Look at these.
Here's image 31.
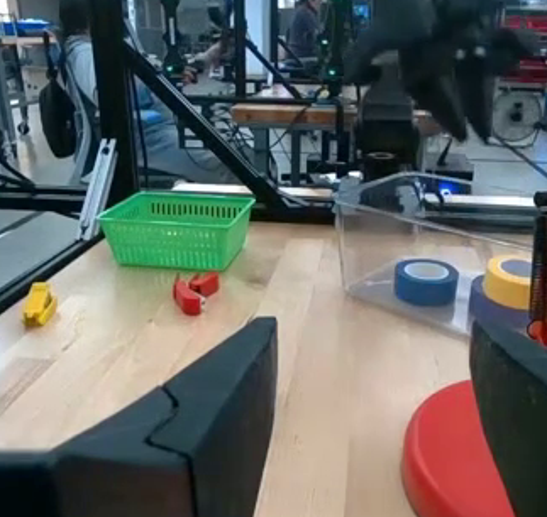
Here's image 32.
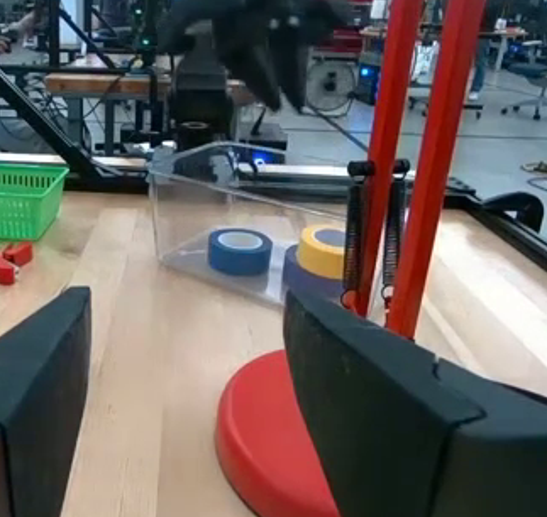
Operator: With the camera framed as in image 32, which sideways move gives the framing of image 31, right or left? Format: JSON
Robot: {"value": "left"}
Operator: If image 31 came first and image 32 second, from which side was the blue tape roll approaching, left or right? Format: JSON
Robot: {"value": "right"}
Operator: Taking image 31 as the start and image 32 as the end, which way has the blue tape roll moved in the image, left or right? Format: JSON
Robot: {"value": "left"}
